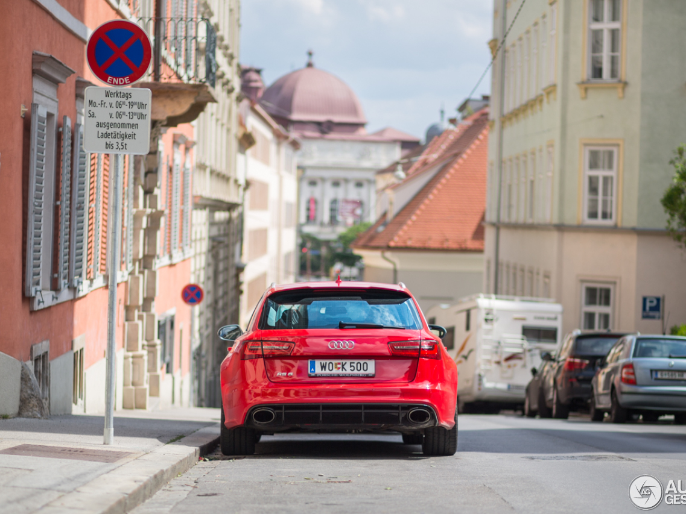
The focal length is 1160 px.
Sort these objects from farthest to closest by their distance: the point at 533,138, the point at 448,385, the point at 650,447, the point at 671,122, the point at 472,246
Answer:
the point at 472,246 > the point at 533,138 > the point at 671,122 > the point at 650,447 > the point at 448,385

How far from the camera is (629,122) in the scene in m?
31.3

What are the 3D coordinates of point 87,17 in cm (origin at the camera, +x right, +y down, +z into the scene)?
(-328, -308, 1483)

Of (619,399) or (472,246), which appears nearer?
(619,399)

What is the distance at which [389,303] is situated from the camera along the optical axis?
9481 mm

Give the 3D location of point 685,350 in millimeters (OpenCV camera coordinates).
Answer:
(5597, 1527, 18933)

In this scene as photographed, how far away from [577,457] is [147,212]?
11.9 metres

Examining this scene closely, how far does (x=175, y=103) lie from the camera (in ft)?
63.9

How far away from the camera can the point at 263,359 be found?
9.16 metres

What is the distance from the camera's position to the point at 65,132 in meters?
13.0

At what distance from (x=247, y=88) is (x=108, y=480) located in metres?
67.5

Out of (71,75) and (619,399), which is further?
(619,399)

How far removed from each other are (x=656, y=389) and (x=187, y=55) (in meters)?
12.8

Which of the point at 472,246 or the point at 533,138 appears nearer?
the point at 533,138

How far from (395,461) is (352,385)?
0.93 meters

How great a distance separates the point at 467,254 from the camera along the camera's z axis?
2011 inches

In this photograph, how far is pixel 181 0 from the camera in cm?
2459

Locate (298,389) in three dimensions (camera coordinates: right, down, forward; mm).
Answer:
(-351, 1044, 9091)

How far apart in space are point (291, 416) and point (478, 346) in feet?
61.3

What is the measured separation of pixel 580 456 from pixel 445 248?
40.1 metres

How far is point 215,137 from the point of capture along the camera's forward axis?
120ft

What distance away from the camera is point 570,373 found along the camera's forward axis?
71.8 ft

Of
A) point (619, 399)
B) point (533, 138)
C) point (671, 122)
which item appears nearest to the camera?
point (619, 399)
